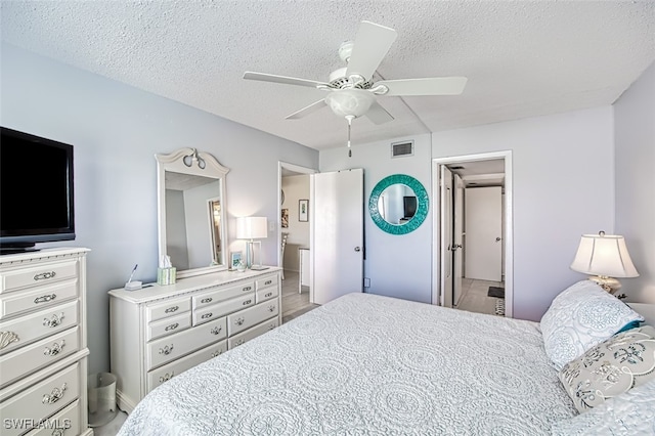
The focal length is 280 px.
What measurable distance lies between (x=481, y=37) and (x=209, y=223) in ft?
8.70

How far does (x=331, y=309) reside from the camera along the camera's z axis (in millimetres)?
2074

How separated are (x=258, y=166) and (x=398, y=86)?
222cm

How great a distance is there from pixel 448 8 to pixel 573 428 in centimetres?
177

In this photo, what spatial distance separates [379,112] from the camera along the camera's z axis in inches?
73.4

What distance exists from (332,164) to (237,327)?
271 centimetres

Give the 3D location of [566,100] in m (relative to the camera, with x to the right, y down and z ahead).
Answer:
(2.16, -1.06, 2.55)

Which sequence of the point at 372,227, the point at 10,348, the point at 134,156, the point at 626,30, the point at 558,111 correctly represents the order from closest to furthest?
the point at 10,348
the point at 626,30
the point at 134,156
the point at 558,111
the point at 372,227

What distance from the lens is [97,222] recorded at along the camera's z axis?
80.7 inches

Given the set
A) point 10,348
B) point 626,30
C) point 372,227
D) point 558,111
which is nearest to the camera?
point 10,348

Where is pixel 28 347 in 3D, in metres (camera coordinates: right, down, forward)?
(-1.47, 0.63, 1.38)

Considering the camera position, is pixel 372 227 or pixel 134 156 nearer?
pixel 134 156

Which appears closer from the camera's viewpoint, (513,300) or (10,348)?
(10,348)

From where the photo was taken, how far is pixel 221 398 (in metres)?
1.03

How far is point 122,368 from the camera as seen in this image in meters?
2.01

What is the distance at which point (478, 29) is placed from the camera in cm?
158

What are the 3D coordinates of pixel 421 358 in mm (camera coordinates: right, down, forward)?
(451, 678, 1358)

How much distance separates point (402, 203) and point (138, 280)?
3.00m

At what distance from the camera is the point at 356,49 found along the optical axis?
1.23 metres

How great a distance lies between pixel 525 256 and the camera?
302cm

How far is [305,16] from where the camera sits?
1474 millimetres

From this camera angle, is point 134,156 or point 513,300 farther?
point 513,300

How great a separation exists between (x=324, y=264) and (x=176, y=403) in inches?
129
